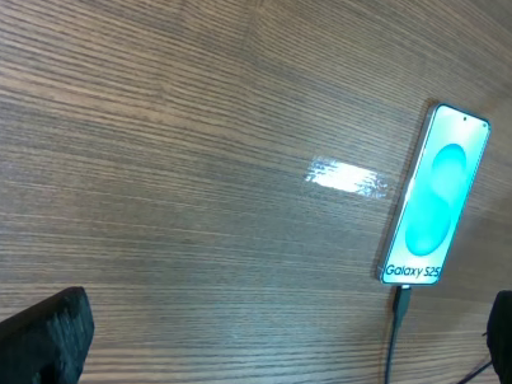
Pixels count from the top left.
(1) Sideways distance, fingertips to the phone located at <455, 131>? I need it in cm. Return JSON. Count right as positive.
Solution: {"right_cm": 12.2}
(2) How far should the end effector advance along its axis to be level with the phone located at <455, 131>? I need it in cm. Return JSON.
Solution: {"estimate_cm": 22.4}
